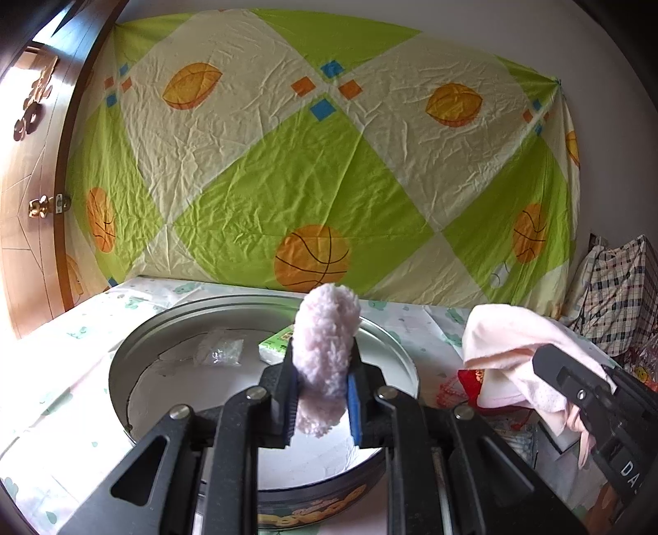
Between the round tin at 395,350 and the spot at pixel 490,317, what's closest to the camera? Tell me briefly.
The spot at pixel 490,317, it seems.

need distance the round tin at 395,350 to the spot at pixel 316,108
Report lengths in inches. Tell me briefly.
Looks like 16.8 inches.

Is the spot at pixel 251,424 at less than 1.2 inches from the camera? Answer yes or no.
no

Checking: how far is the spot at pixel 316,108 from my camera right now? Report lengths in inches. Tell me briefly.
Depth: 15.3 inches.

